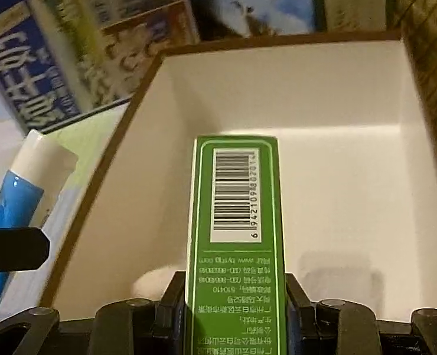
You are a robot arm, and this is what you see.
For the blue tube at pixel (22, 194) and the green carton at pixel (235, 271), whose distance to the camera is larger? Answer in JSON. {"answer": "blue tube"}
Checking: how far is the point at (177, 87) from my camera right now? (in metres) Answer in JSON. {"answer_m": 0.471}
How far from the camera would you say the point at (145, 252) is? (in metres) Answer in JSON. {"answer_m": 0.391}
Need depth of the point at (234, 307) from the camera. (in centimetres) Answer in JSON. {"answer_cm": 11.3}
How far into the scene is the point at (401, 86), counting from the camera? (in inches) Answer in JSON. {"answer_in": 16.4}
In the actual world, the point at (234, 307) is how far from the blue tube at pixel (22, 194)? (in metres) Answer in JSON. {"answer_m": 0.122}
